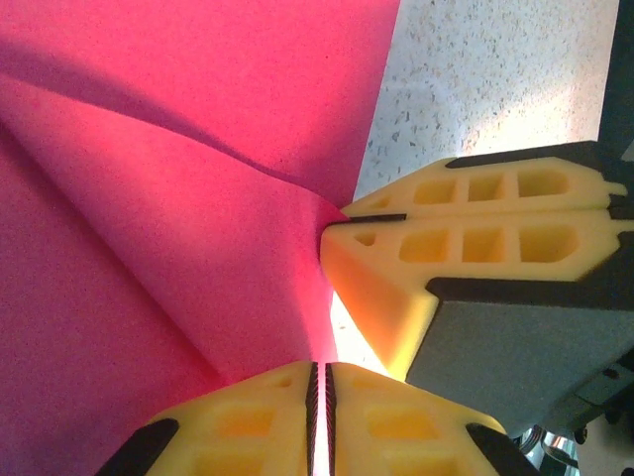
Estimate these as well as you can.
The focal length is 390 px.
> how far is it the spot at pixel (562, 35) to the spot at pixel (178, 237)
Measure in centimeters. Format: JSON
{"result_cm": 31.3}
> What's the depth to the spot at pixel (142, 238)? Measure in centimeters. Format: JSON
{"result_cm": 6.8}
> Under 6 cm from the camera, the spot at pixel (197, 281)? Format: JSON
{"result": false}
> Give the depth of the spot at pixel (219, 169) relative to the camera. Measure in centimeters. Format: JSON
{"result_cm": 7.7}
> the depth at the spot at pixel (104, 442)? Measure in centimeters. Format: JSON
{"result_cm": 7.2}
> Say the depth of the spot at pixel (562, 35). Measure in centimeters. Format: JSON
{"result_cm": 26.8}
